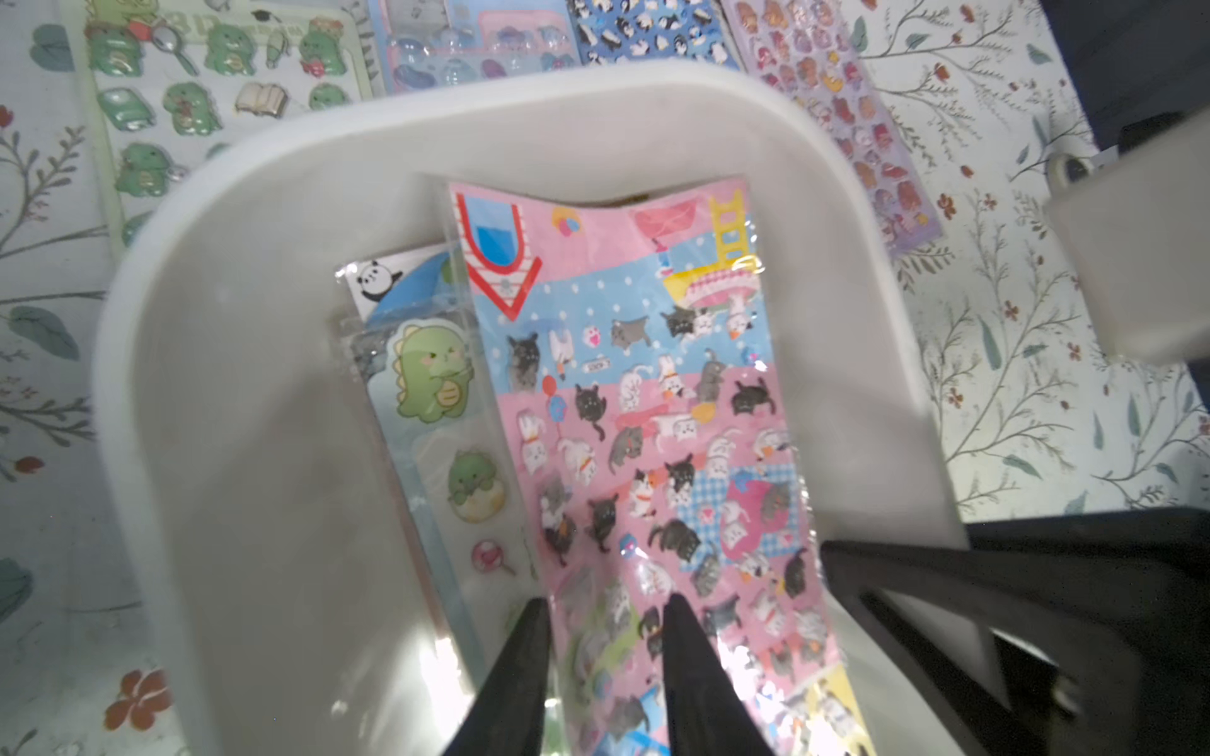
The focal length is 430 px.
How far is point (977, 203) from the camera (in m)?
0.292
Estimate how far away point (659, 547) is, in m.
0.110
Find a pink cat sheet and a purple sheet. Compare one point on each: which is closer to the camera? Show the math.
Pink cat sheet: at (641, 405), depth ≈ 11.1 cm
Purple sheet: at (845, 111), depth ≈ 26.7 cm
Depths: 11.1 < 26.7
Answer: pink cat sheet
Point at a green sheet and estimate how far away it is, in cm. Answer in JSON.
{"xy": [196, 98], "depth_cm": 16.2}
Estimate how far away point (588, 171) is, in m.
0.109
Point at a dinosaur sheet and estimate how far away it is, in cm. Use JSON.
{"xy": [432, 392], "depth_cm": 11.2}
